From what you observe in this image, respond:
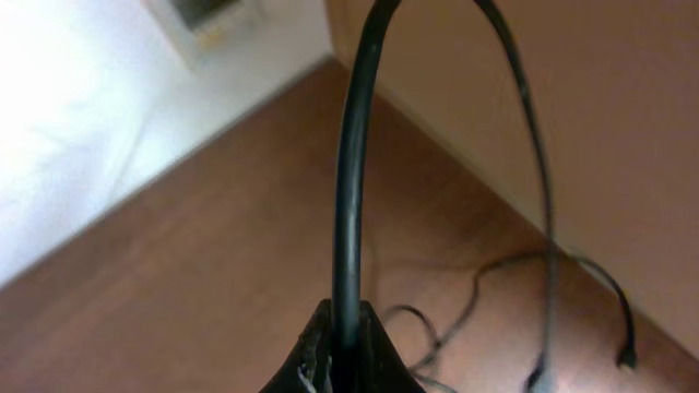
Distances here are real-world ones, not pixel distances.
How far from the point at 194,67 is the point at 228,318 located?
355mm

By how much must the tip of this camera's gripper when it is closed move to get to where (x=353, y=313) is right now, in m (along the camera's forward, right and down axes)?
(-0.013, 0.002, -0.008)

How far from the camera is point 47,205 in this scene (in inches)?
19.20

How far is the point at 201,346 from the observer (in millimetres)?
483

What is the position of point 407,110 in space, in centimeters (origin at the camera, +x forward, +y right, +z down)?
(60.1, 10.4, -14.2)

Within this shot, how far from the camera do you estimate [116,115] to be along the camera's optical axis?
1.525 ft

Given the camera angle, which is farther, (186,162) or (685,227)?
(186,162)

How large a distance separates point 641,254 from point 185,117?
622 millimetres

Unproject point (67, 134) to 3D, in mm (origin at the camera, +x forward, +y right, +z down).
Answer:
(440, -350, -75)

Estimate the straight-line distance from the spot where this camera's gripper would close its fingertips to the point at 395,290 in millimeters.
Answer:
419

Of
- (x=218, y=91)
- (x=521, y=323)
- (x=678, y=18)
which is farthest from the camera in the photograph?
(x=218, y=91)

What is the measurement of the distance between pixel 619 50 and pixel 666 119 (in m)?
0.066

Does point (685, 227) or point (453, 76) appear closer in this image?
point (685, 227)

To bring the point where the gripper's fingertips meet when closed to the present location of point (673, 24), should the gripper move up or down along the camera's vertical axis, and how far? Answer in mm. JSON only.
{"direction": "up", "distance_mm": 146}

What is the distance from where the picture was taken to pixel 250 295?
0.507 meters

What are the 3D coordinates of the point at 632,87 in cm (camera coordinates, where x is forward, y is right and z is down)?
(27.6, 22.5, -8.4)

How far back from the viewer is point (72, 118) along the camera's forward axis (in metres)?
0.431

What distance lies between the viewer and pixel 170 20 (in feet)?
1.391

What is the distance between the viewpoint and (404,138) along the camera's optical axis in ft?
1.959

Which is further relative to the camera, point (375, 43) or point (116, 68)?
point (116, 68)

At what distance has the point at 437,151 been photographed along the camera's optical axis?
582mm

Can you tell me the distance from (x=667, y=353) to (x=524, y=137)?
0.329 meters

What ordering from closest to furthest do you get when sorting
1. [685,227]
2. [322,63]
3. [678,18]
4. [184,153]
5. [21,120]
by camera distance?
[678,18] < [685,227] < [21,120] < [184,153] < [322,63]

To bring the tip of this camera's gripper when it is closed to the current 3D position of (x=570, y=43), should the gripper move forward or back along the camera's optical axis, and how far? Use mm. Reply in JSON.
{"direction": "forward", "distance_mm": 198}

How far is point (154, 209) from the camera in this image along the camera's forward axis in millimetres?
575

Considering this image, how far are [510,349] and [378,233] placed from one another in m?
0.231

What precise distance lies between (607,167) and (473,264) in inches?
8.45
